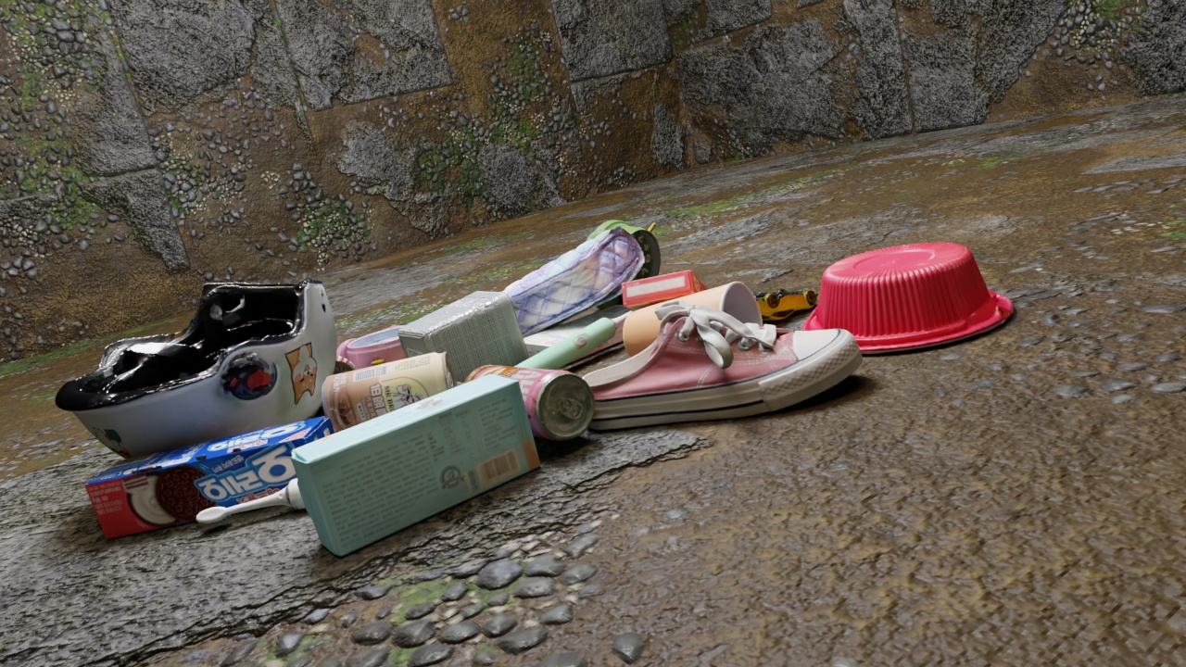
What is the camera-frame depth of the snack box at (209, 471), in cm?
74.9
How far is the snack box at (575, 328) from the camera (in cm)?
101.6
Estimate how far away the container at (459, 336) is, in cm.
98.1
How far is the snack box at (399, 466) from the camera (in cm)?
64.2
